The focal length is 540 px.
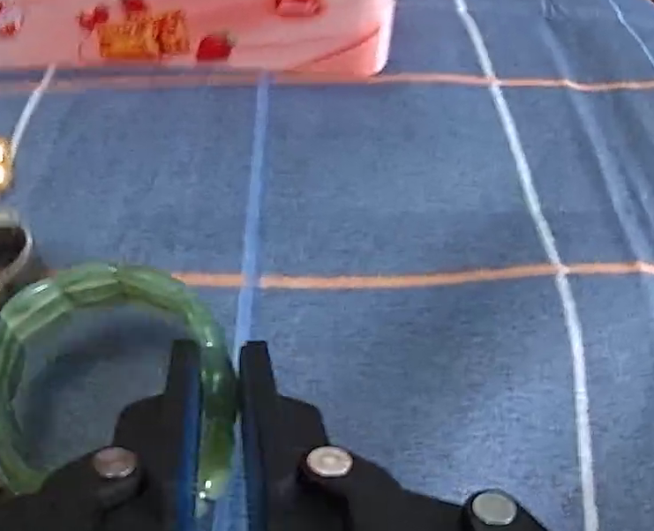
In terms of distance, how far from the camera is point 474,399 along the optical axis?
13.3 cm

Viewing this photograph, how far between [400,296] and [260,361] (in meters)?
0.053

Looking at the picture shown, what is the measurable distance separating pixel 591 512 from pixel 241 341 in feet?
0.341

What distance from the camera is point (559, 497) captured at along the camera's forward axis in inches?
4.65

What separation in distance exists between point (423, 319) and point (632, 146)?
0.390 ft

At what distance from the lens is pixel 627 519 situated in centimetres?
11.3

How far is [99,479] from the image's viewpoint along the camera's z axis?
7.0cm

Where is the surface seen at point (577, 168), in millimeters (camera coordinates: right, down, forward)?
(92, -32, 178)

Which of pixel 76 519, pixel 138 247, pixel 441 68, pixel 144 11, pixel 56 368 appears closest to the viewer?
pixel 76 519

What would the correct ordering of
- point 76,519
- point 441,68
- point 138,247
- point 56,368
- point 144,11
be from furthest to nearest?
point 441,68, point 144,11, point 138,247, point 56,368, point 76,519

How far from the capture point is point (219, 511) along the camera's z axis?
4.49 inches

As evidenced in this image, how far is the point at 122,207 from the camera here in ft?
0.521

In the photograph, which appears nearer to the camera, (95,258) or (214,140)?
(95,258)

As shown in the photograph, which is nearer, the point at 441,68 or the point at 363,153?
the point at 363,153

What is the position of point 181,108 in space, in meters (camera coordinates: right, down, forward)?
(-0.051, -0.056, 0.183)

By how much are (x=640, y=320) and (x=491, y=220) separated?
58 millimetres

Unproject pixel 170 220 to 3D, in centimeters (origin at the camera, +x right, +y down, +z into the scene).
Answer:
(-4.7, -1.3, 15.7)

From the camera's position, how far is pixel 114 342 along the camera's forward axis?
0.135 m

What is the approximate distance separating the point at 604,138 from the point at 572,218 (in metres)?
0.047

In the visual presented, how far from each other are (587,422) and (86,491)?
121mm

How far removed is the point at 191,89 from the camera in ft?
0.621

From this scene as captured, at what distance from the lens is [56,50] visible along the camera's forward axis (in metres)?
0.187
